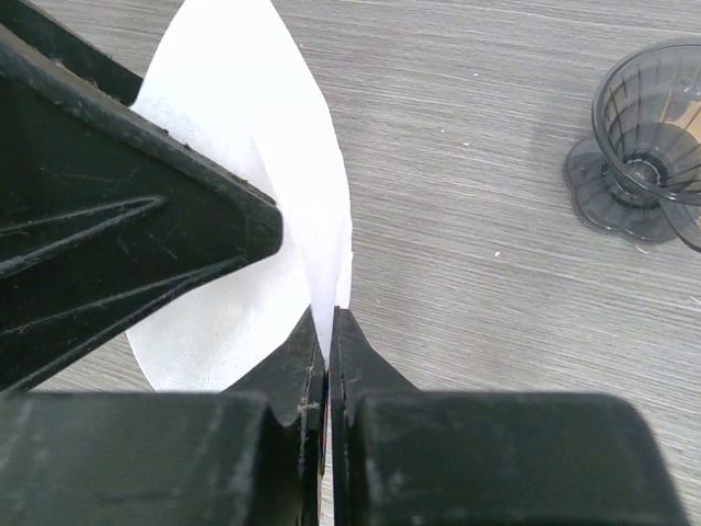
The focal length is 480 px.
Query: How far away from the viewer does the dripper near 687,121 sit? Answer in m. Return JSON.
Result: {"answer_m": 0.308}
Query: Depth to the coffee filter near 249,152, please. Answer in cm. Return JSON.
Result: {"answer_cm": 11.5}
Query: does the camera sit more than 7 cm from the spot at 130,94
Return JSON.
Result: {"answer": true}
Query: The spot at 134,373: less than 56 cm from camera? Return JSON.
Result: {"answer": true}
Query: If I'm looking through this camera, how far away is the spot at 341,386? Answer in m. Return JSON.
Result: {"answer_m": 0.085}
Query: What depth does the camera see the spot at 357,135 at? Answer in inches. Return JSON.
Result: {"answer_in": 15.3}
